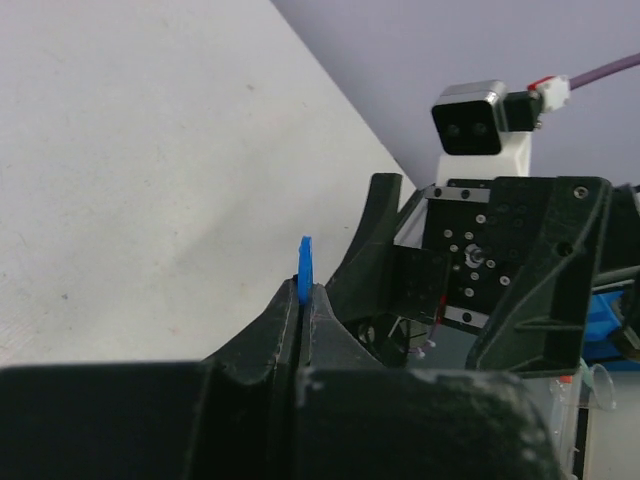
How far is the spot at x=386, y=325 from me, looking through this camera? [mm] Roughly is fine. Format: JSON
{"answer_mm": 597}
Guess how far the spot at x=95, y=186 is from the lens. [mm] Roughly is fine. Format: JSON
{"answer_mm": 428}
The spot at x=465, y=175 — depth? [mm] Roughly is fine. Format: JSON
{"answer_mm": 266}
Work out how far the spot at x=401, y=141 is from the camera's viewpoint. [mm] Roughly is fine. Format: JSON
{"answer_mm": 784}
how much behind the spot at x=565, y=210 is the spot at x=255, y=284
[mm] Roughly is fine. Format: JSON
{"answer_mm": 306}
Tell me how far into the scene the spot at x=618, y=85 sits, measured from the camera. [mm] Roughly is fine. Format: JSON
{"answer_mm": 554}
